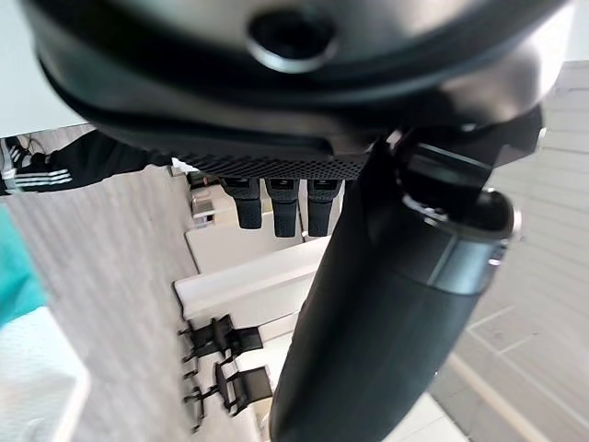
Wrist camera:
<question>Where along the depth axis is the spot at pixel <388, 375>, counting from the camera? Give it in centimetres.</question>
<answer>6.3 centimetres</answer>
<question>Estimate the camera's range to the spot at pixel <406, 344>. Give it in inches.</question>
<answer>2.3 inches</answer>
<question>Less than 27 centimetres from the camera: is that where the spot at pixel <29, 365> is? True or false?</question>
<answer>False</answer>
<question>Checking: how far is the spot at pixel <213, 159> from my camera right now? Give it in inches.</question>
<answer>3.1 inches</answer>
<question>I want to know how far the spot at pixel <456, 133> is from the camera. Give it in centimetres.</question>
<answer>5.3 centimetres</answer>
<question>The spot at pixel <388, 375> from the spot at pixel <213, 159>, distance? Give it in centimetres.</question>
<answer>7.0 centimetres</answer>
